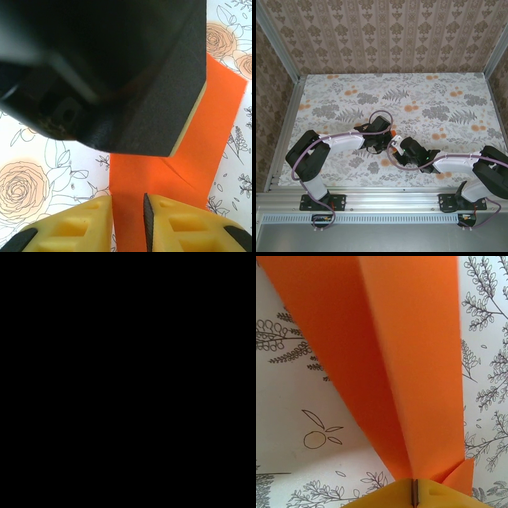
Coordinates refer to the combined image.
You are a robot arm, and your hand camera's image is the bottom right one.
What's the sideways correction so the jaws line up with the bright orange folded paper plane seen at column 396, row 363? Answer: That's 0.7 centimetres left.
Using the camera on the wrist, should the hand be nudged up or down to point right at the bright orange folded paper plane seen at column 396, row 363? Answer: Needs to go up.
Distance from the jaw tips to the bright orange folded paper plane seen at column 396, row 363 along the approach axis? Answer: 2.3 centimetres ahead.
